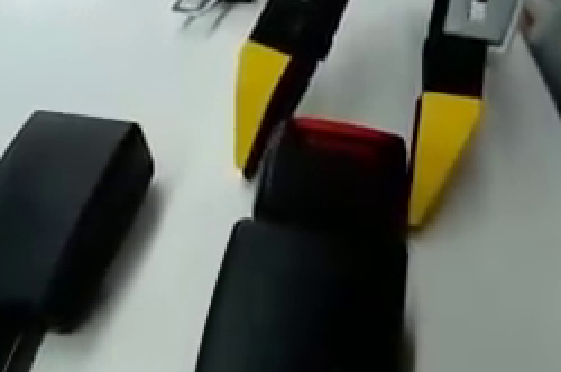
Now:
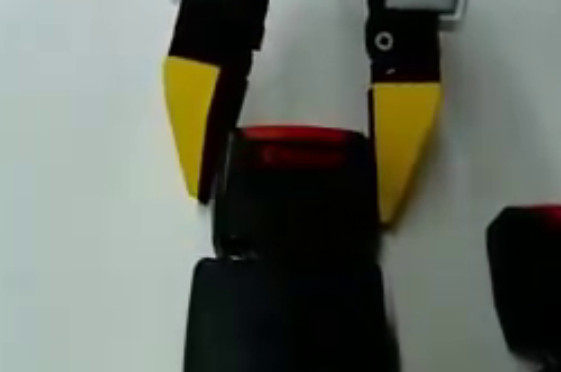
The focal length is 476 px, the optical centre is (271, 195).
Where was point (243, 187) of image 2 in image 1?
moved
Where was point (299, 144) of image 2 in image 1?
moved
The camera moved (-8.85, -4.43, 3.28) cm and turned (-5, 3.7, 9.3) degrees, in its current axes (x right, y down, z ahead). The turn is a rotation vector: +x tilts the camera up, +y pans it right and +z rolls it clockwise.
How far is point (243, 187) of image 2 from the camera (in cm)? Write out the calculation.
Same point in image 1: it moved, so can't triangulate
Depth ≈ 14.2 cm
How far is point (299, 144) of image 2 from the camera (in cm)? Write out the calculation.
Same point in image 1: it moved, so can't triangulate
Depth ≈ 14.6 cm
